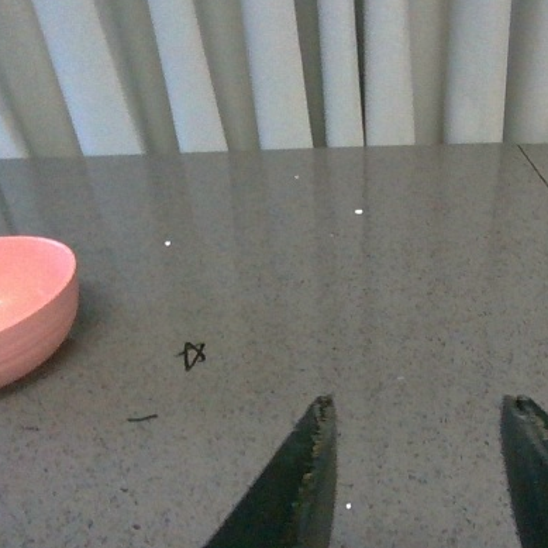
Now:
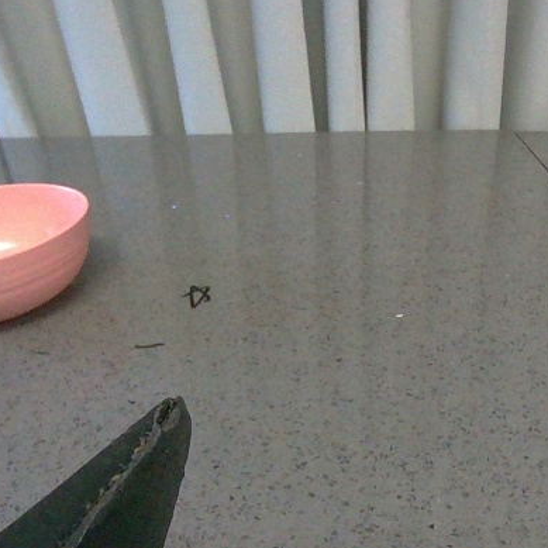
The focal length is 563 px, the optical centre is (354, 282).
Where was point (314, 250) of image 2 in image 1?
[312, 296]
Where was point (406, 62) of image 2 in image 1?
[405, 77]
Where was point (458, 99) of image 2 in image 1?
[459, 113]
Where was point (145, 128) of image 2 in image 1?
[138, 146]
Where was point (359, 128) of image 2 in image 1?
[358, 143]
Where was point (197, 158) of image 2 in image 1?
[192, 183]
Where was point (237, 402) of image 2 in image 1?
[233, 487]
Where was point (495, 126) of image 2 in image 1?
[497, 138]
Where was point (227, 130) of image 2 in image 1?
[222, 147]
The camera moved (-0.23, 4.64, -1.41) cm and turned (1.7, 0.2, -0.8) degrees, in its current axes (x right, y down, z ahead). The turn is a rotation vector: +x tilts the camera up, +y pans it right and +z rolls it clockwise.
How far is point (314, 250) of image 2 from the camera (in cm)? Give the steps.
Same point in image 1: (312, 296)
Lens distortion: small
Corrected for the turn = (312, 296) rotated by (-1.7, -0.2, 0.8) degrees = (310, 312)
Shift in y = 312 - 250 = 62 px
Pixels from centre = 312 - 282 = 30 px
Depth = (focal length * move down - pixels from centre * move ahead) / shift = (563 * 4.64 - 30 * (-1.41)) / 62 = (2612.32 - (-42.3)) / 62 = 2654.62 / 62 = 42.8 cm
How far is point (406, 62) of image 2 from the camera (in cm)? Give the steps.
Same point in image 1: (405, 77)
Lens distortion: small
Corrected for the turn = (405, 77) rotated by (-1.7, -0.2, 0.8) degrees = (405, 96)
Shift in y = 96 - 62 = 34 px
Pixels from centre = 96 - 282 = -186 px
Depth = (focal length * move down - pixels from centre * move ahead) / shift = (563 * 4.64 - (-186) * (-1.41)) / 34 = (2612.32 - 262.26) / 34 = 2350.06 / 34 = 69.1 cm
